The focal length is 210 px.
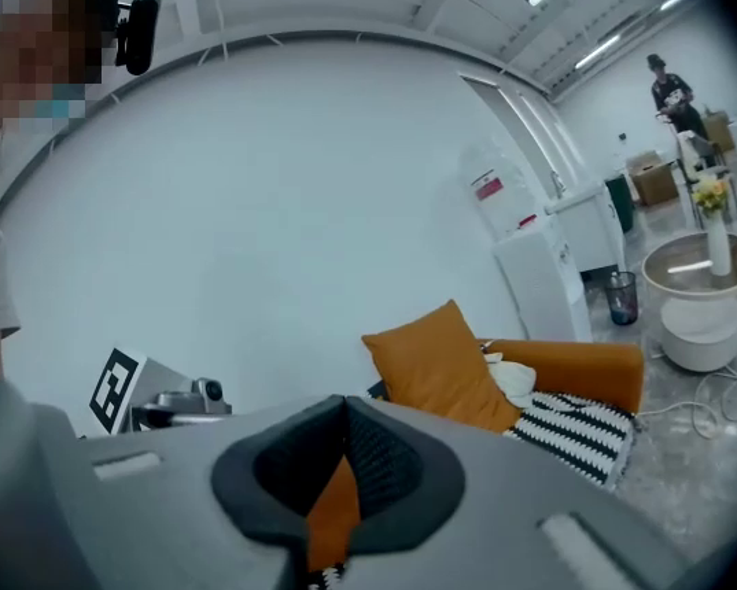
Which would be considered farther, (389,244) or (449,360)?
(389,244)

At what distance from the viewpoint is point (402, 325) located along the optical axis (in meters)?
0.770

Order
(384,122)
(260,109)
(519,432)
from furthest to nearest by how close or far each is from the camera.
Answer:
(384,122) > (260,109) > (519,432)

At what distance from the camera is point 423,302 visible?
0.888 m

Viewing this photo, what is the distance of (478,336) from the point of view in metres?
0.970

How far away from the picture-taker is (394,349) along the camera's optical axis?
0.704 meters

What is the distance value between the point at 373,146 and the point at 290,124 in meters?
0.430

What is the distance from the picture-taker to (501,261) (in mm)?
1039

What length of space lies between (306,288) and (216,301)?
0.336m

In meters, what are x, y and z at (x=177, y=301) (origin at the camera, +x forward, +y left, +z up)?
(0.567, 0.685, -0.024)

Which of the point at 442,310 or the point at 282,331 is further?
the point at 442,310

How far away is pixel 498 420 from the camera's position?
0.571m

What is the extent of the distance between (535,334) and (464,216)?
779 millimetres

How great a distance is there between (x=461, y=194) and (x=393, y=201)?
18.41 inches

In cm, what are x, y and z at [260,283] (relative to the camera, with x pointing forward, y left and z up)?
(67.8, 38.8, 4.2)

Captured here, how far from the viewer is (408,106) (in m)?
1.058

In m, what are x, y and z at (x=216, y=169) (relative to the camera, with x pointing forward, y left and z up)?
(0.652, 0.629, 0.536)

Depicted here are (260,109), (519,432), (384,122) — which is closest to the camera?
(519,432)

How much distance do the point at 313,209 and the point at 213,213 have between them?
1.320 ft

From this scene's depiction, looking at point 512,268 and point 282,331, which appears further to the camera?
point 512,268

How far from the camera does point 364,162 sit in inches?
34.79

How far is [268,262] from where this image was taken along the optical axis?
696 mm

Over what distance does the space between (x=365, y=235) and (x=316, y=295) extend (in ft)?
1.063
